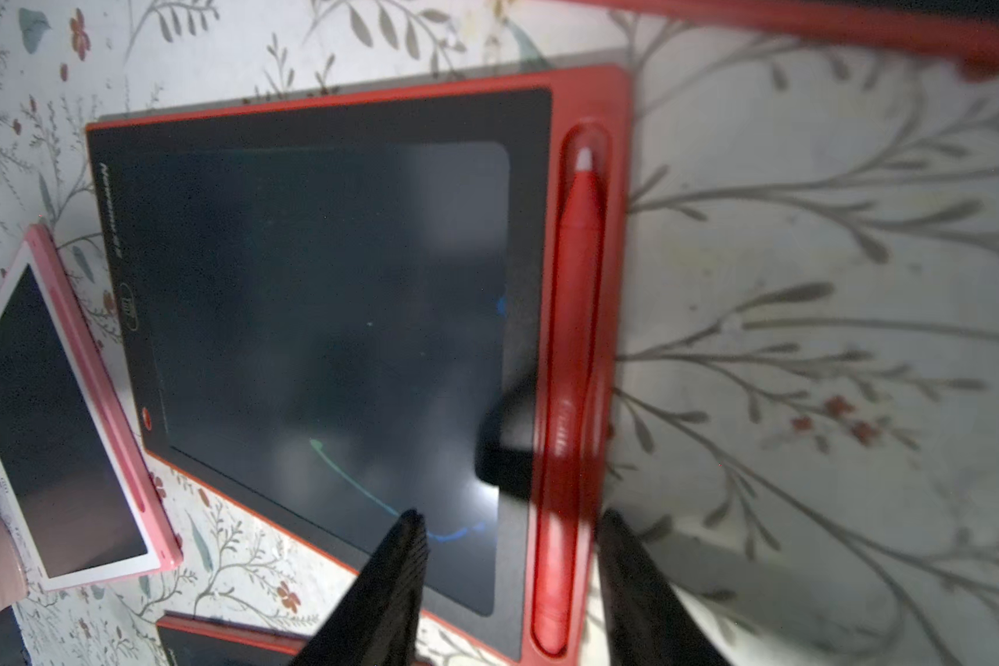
- The red stylus at <579, 226>: how do the jaws need to move on all three axes to get there?
[A] right 1.2 cm; up 6.7 cm; forward 1.5 cm
[B] right 1.2 cm; down 6.7 cm; forward 1.5 cm
- [A]
- Is the tablet at <91, 524> positioned less than 20 cm from the arm's fingertips?
[A] No
[B] Yes
- [A]
